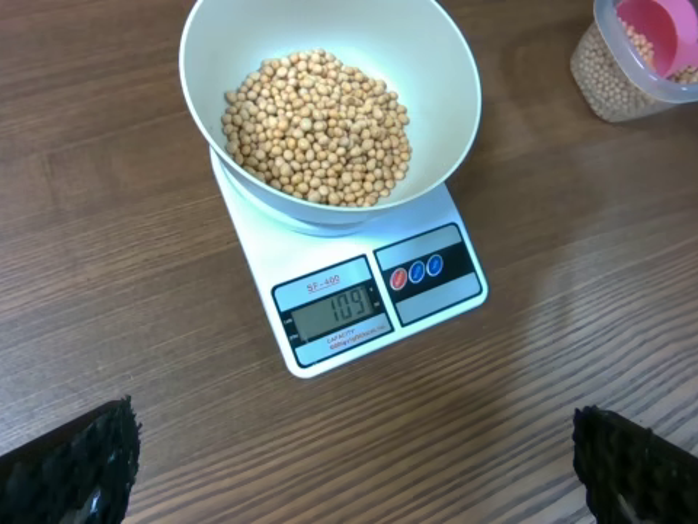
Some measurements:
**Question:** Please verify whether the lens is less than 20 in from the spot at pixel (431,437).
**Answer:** yes

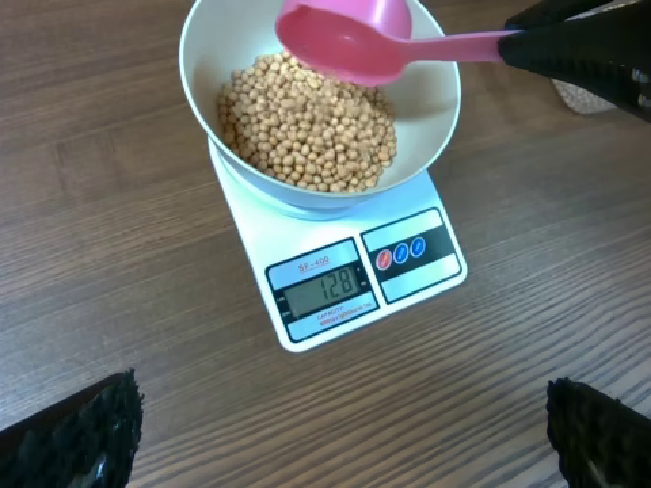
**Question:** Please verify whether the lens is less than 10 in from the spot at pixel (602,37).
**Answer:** yes

